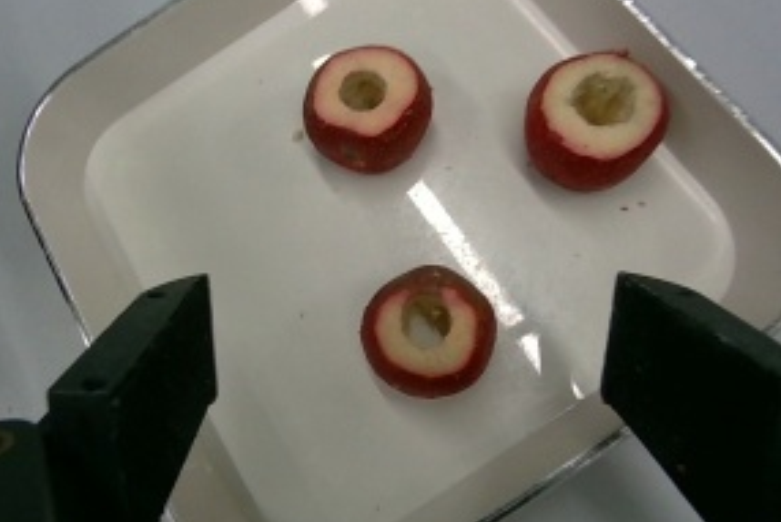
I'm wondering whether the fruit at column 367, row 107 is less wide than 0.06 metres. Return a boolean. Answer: true
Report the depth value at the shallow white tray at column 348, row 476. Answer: Looking through the camera, the shallow white tray at column 348, row 476 is about 0.138 metres away.
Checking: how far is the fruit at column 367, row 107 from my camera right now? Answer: Measured from the camera, the fruit at column 367, row 107 is 0.144 metres away.
